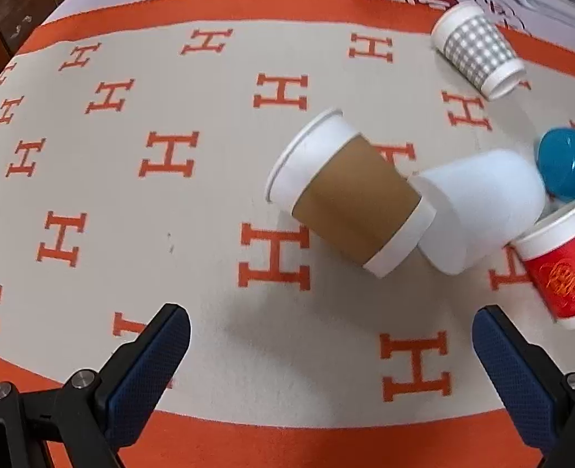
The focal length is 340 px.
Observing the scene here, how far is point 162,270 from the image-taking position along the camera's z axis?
21.5 centimetres

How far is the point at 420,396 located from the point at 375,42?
0.327m

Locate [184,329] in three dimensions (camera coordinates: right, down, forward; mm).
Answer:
(-37, 34, 112)

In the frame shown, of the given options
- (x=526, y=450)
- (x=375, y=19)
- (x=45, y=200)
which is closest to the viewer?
(x=526, y=450)

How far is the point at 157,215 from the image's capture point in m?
0.231

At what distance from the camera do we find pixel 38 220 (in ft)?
0.758

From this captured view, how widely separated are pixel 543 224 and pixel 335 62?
233 millimetres

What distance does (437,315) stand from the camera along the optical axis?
0.200 meters

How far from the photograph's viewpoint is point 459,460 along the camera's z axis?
0.160 m

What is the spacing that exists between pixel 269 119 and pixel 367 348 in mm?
187

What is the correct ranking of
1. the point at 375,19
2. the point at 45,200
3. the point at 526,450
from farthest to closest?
1. the point at 375,19
2. the point at 45,200
3. the point at 526,450

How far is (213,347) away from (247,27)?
0.313 meters

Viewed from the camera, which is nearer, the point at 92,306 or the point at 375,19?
the point at 92,306

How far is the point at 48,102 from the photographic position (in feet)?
0.938

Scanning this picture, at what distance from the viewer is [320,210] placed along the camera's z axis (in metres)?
0.178

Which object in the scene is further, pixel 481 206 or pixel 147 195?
pixel 147 195

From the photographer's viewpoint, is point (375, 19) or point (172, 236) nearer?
point (172, 236)

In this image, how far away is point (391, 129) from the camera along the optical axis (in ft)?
0.847

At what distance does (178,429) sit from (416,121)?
291mm

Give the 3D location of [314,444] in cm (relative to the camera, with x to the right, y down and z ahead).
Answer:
(1.2, 12.5, 17.2)

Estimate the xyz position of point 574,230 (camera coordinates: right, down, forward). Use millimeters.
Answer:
(174, 1, 153)

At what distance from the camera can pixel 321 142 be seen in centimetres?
16.8

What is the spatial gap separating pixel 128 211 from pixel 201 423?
0.154 meters
